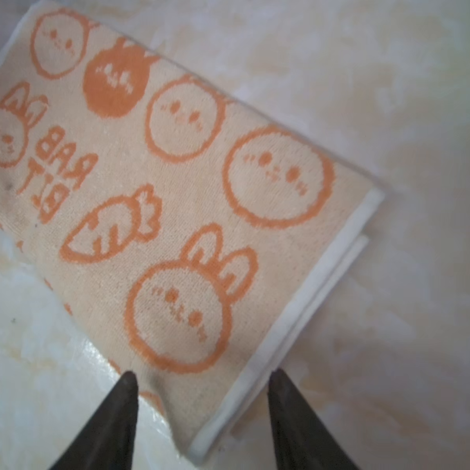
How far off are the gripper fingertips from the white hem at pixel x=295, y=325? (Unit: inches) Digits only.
1.9
